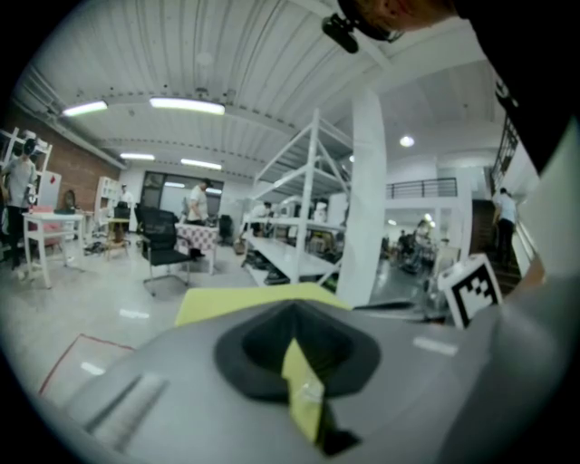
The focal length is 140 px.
(1) What depth does the camera see pixel (246, 173) at?
[A] 2.41 meters
[B] 4.94 meters
Solution: B
(2) In this picture, how far from the camera is pixel (395, 224)?
[A] 7.70 meters
[B] 3.72 meters
[C] 1.80 meters
[D] 15.93 meters
Solution: A
(3) Pixel (199, 285) is how far from the camera?
[A] 1.61 meters
[B] 0.78 meters
[C] 6.83 meters
[D] 3.32 meters
Solution: A
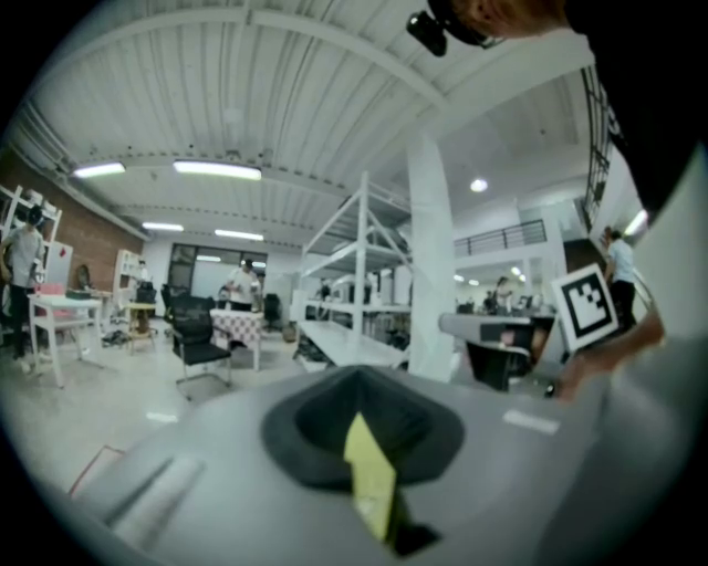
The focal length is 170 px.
(4) What depth does the camera see pixel (241, 215) at?
[A] 1.85 meters
[B] 3.41 meters
Solution: B
(5) In this picture, how far from the camera is pixel (430, 191)?
[A] 1.11 meters
[B] 1.84 meters
Solution: A
(6) Pixel (240, 364) is how far from the camera?
[A] 2.98 meters
[B] 4.33 meters
[C] 1.40 meters
[D] 2.04 meters
Solution: D
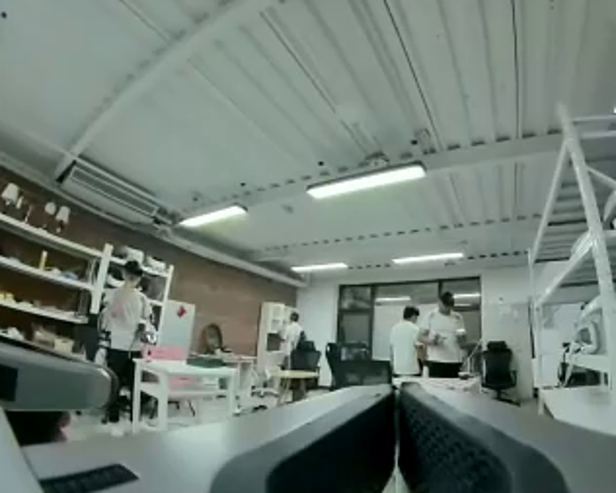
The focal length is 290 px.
(7) What depth does the camera see pixel (328, 123) at?
[A] 4.28 meters
[B] 7.30 meters
[C] 2.51 meters
[D] 1.47 meters
Solution: C
(8) In this picture, how far from the camera is pixel (367, 273)?
[A] 11.34 meters
[B] 5.44 meters
Solution: B
(9) Pixel (312, 328) is how far from the camera?
[A] 11.81 meters
[B] 5.40 meters
Solution: B
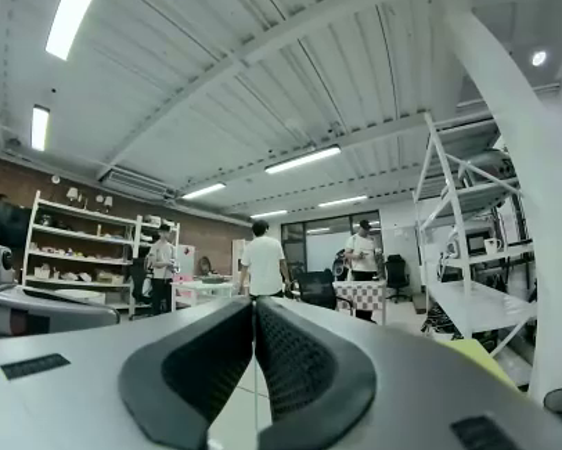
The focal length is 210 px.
(10) What depth does the camera see pixel (137, 225) at?
[A] 7.54 meters
[B] 3.66 meters
[C] 32.03 meters
[D] 15.54 meters
Solution: B
(11) In this picture, how far from the camera is pixel (305, 121)?
[A] 5.22 meters
[B] 2.60 meters
[C] 7.40 meters
[D] 3.68 meters
Solution: B
(12) Pixel (306, 118) is how far from the camera?
[A] 1.10 meters
[B] 2.53 meters
[C] 1.67 meters
Solution: B
